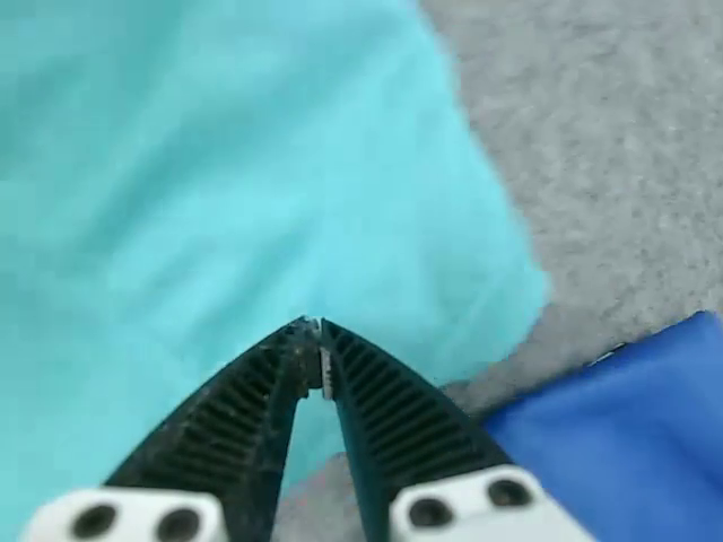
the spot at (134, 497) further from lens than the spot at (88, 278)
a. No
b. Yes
a. No

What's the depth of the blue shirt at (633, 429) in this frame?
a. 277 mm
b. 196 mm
b. 196 mm

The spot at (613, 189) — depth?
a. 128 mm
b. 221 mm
b. 221 mm

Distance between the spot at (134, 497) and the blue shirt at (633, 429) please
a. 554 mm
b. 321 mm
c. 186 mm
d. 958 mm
c. 186 mm

